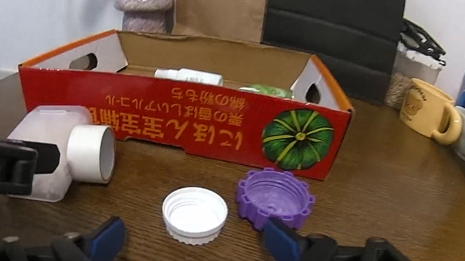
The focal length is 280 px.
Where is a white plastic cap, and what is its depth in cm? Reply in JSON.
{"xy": [195, 213], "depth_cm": 16.9}
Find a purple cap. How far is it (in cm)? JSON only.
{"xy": [267, 193], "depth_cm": 19.2}
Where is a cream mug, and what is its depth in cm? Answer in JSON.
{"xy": [428, 110], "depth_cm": 34.3}
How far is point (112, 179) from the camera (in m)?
0.219
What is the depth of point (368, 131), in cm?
34.5
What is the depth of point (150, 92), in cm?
22.9
